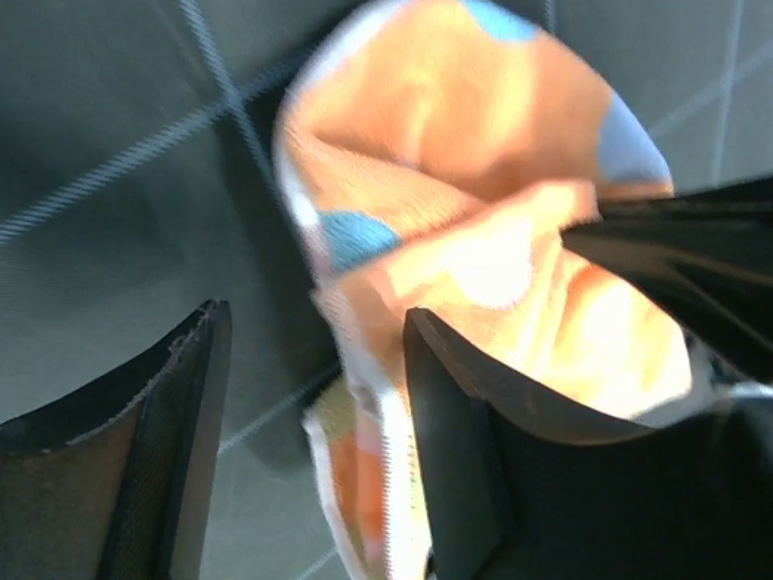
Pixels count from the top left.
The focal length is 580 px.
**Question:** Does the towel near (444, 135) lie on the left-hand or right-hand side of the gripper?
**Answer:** Right

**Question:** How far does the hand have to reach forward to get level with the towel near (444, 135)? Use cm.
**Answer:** 5.5 centimetres

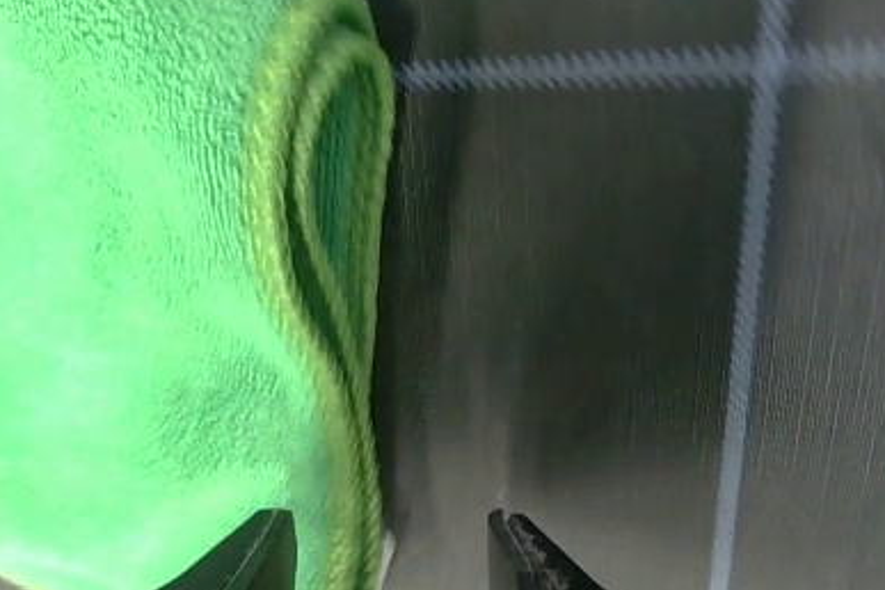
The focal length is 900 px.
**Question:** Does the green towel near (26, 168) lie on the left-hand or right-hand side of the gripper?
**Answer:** Left

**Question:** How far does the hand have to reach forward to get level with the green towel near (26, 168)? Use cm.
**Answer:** 3.8 centimetres

